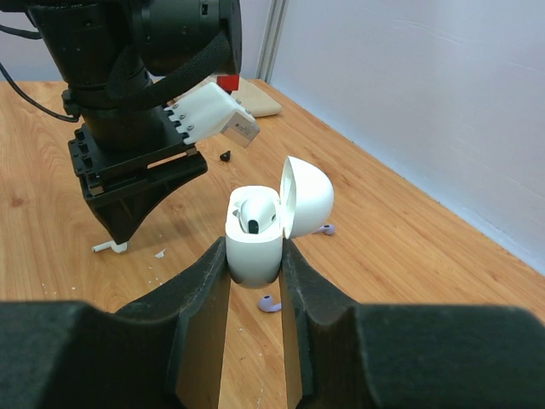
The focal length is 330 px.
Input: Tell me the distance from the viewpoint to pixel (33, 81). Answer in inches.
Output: 23.6 inches
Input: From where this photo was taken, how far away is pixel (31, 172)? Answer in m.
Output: 0.411 metres
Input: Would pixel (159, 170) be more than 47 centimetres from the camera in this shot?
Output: No
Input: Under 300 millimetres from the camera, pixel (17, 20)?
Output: No
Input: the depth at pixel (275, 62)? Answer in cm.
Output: 89.3 centimetres
